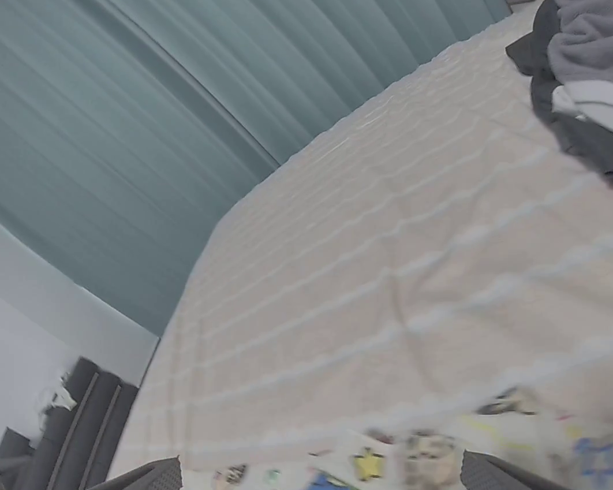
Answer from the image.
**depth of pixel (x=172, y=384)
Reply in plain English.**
About 0.52 m from the camera.

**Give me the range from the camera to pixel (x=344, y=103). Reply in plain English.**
Looks like 1.29 m.

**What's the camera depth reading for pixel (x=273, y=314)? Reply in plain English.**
0.43 m or so.

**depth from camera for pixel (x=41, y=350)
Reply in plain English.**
About 1.48 m.

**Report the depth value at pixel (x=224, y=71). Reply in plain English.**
Depth: 1.23 m.

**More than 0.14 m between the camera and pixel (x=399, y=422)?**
yes

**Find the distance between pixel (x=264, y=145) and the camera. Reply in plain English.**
Approximately 1.41 m.

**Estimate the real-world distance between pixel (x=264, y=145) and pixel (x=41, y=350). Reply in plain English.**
The distance is about 1.88 m.

